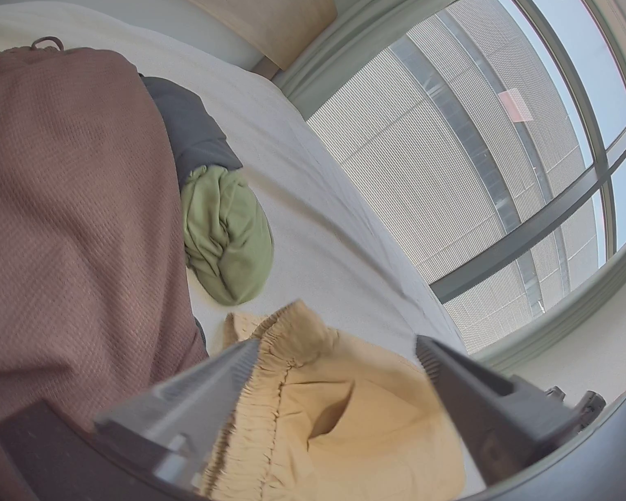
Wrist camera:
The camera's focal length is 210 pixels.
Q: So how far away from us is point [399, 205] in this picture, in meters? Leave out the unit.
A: 1.144
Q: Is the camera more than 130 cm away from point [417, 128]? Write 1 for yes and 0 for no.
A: 0
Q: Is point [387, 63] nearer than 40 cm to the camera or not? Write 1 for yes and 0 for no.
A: 0
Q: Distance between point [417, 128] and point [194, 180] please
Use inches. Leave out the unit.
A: 46.1
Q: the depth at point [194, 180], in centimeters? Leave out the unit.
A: 16.1
